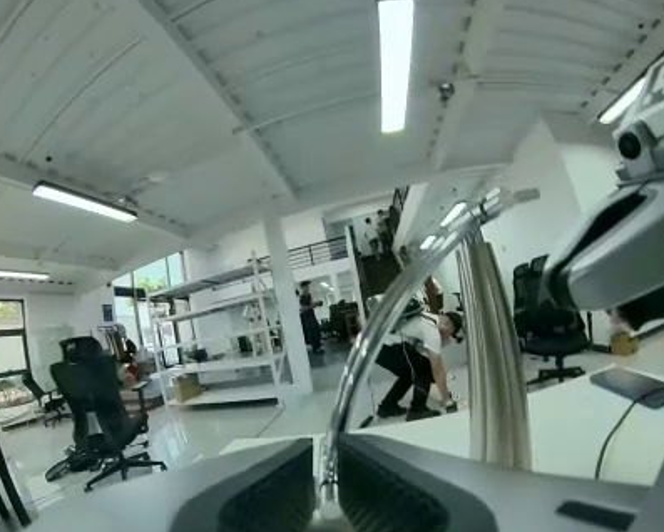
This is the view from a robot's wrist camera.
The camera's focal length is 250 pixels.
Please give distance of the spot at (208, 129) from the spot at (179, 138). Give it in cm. ~28.6 centimeters
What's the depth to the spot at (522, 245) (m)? About 3.491 meters.
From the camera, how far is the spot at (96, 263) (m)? Estimated at 3.512 meters.
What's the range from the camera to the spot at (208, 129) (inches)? Approximately 85.5 inches.
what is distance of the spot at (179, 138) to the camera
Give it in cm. 213.4 centimeters.
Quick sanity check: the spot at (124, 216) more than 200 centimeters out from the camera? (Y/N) Y
